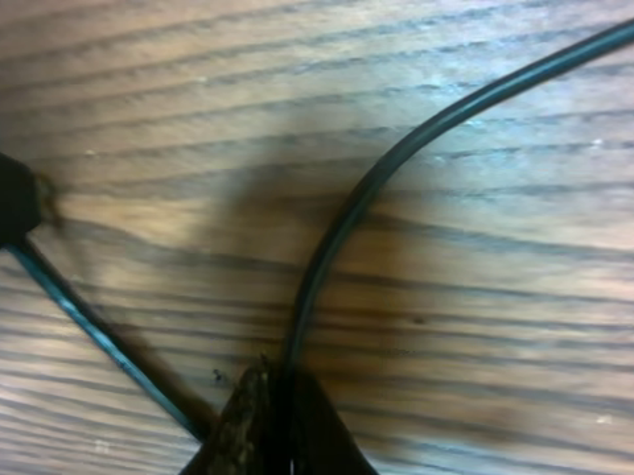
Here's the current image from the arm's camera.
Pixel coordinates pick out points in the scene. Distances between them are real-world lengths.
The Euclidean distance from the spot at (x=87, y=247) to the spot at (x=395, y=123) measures 3.1 inches.
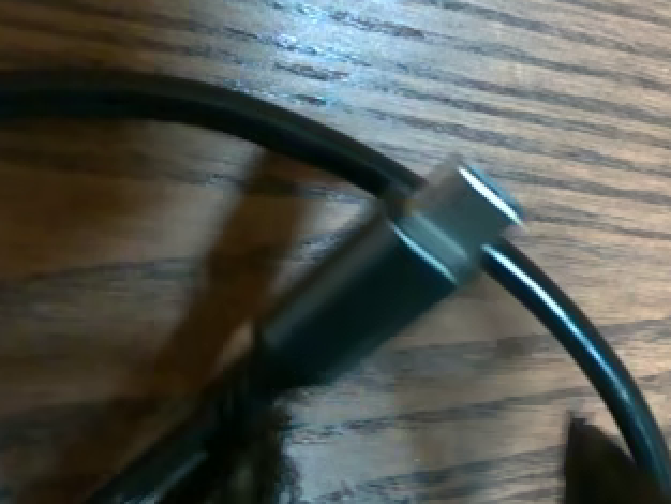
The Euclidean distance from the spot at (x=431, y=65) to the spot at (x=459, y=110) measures 0.3 inches.
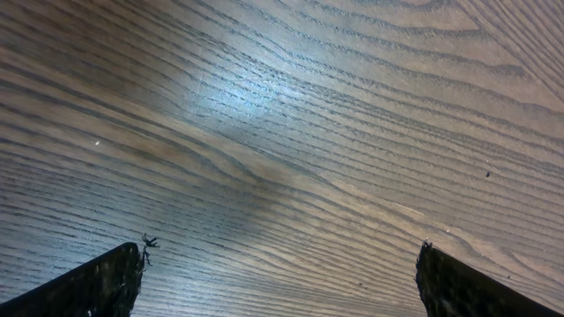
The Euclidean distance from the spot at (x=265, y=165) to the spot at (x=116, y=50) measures 3.3 inches.
